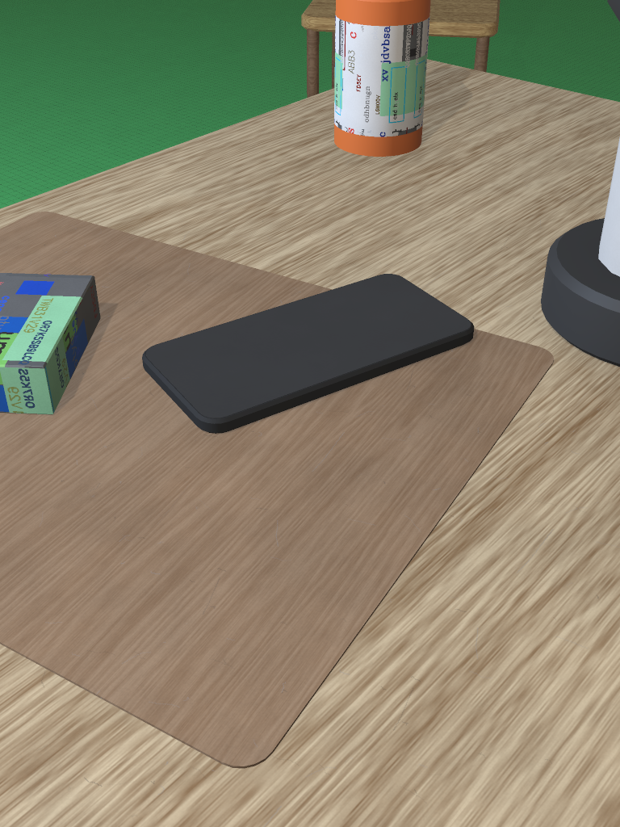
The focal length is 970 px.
<question>Which one is closer up, the phone at (303, 350) or the point at (393, 270)? Reply in plain English.</question>
<answer>Measured from the camera, the closer of the phone at (303, 350) and the point at (393, 270) is the phone at (303, 350).</answer>
<question>How far is the point at (2, 308) away from the phone at (303, 350)? Reply in plain English.</question>
<answer>Going straight from the point at (2, 308) to the phone at (303, 350) covers 14.9 cm.</answer>
<question>What's the distance to the point at (249, 388) from the camera position? Reply in plain English.</question>
<answer>The scene depth at the point at (249, 388) is 44.9 cm.</answer>
<question>How much distance lies between the point at (393, 270) and the point at (249, 388), point to point? Reply in plain English.</question>
<answer>Measured in 3D, the distance from the point at (393, 270) to the point at (249, 388) is 15.8 cm.</answer>
<question>How far is the point at (199, 273) from me, looking through this camera? Reply in plain English.</question>
<answer>The point at (199, 273) has a depth from the camera of 56.1 cm.</answer>
<question>Depth of the point at (2, 308) from the viewer? Reply in plain English.</question>
<answer>The distance from the camera to the point at (2, 308) is 47.3 cm.</answer>
<question>What is the direct line distance between the point at (182, 614) and the point at (385, 754)? Reply in plain English.</question>
<answer>Straight-line distance, the point at (182, 614) to the point at (385, 754): 9.0 cm.</answer>
<question>110 cm — is the point at (385, 148) closer than that to the camera? (Y/N)</question>
<answer>Y</answer>
